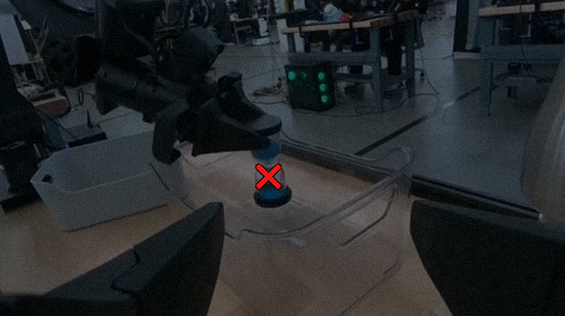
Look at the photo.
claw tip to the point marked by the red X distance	31.8 centimeters
